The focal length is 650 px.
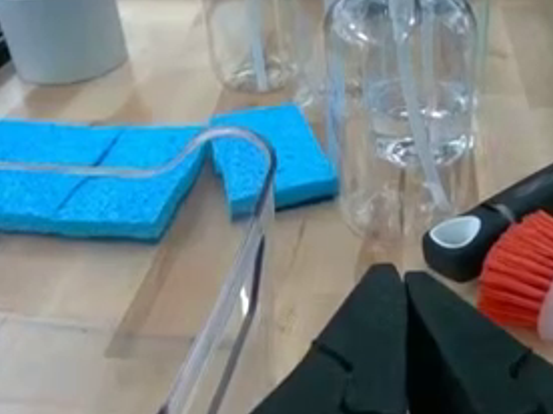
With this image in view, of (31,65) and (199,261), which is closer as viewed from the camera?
(199,261)

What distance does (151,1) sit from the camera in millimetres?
726

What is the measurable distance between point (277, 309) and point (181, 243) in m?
0.079

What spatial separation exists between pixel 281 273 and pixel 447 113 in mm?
123

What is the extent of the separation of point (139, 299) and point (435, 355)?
0.953 ft

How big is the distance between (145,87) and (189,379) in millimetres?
313

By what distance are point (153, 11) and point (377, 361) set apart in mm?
676

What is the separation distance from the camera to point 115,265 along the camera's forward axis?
375mm

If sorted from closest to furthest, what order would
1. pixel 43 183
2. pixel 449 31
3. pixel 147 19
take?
pixel 449 31 < pixel 43 183 < pixel 147 19

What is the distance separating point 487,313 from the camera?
0.310 meters

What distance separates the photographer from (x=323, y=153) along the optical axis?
435 mm

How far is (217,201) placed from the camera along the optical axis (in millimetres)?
409

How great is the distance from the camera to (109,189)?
408mm

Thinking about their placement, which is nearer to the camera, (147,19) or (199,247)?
(199,247)

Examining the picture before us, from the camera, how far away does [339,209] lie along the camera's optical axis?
1.278 feet

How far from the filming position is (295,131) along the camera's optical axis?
0.434 m

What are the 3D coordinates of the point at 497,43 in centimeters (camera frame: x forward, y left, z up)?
(55.3, -19.6, 14.6)

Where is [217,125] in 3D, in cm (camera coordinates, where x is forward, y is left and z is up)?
(45.3, 3.9, 5.7)

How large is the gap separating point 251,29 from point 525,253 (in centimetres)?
28.0

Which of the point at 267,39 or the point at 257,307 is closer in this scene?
the point at 257,307

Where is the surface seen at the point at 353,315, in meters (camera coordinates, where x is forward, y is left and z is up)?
(0.085, -0.010, -0.014)

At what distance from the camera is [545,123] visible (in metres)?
0.436

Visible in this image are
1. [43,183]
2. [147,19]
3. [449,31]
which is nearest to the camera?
[449,31]
